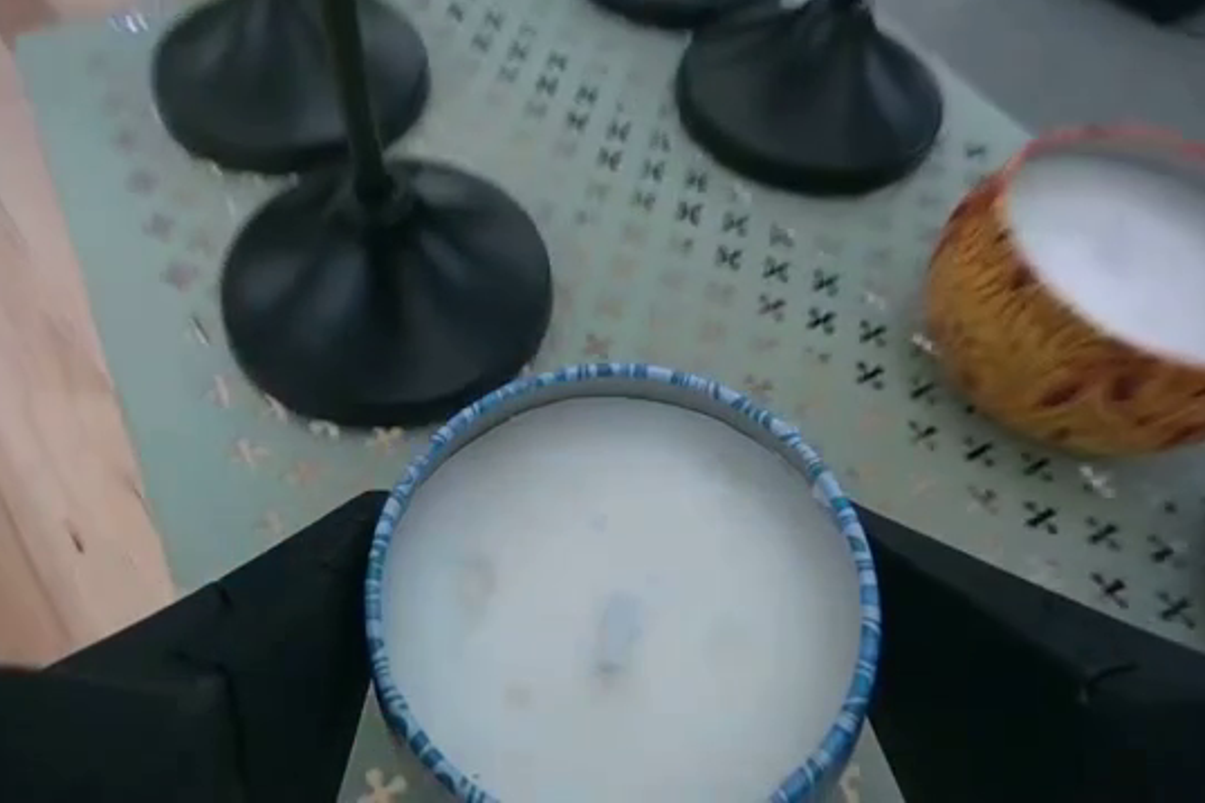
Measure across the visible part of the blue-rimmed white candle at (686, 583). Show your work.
Actual size ≈ 6.0 cm
Edge pixels: (366, 583), (876, 583)
Size in the image = 876 − 366 = 510 px
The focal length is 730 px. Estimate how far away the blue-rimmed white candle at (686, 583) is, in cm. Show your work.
Distance from the camera = focal length × actual size ÷ size in the image = 730 × 6.0 ÷ 510 = 8.6 cm
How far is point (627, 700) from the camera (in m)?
0.09
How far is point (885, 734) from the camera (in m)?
0.09
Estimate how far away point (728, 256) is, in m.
0.17
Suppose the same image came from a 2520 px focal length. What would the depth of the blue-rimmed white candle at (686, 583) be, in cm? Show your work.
Distance from the camera = focal length × actual size ÷ size in the image = 2520 × 6.0 ÷ 510 = 29.6 cm
